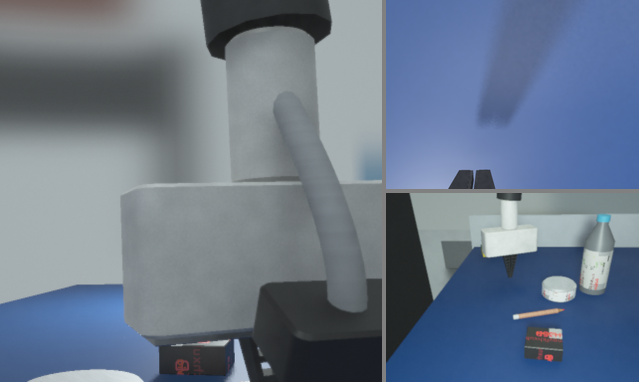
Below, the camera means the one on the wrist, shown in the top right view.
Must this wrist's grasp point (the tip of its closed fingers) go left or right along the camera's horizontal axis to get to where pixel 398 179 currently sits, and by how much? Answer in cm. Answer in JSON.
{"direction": "left", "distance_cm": 3.3}

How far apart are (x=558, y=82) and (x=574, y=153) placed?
0.103ft

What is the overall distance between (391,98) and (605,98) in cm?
7.5

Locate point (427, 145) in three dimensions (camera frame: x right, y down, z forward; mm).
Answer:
(-32, 19, 96)

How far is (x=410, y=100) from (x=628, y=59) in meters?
0.07

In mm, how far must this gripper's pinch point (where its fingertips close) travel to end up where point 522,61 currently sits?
44

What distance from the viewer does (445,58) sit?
3.22 inches

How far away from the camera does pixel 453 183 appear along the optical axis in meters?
0.08

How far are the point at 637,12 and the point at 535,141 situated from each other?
0.06m

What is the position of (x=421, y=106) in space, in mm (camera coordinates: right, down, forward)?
(-32, 4, 89)

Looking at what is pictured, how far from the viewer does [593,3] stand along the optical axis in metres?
0.08

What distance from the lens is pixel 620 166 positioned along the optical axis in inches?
4.03

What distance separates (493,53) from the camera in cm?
8.1

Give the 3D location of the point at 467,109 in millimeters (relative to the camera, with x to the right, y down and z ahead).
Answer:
(-16, 5, 90)

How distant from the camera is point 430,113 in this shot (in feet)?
0.29

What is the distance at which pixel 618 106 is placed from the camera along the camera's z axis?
9.1 cm

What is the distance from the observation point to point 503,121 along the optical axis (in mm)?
92

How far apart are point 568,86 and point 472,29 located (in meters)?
0.04

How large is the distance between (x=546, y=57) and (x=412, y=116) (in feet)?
0.17

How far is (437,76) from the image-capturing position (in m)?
0.08
